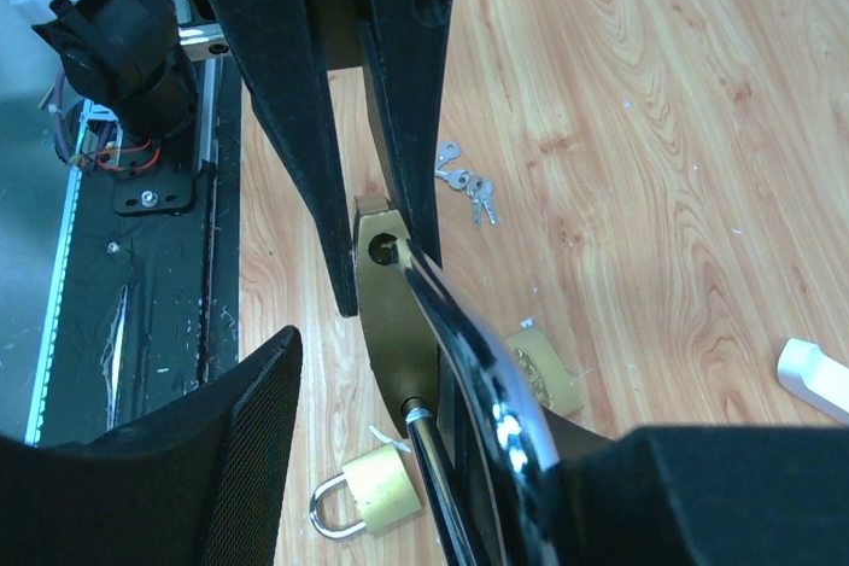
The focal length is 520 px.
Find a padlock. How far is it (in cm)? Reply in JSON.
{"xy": [376, 478], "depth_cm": 34.8}
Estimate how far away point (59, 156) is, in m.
0.475
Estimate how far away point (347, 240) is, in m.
0.135
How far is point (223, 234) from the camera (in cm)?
44.4
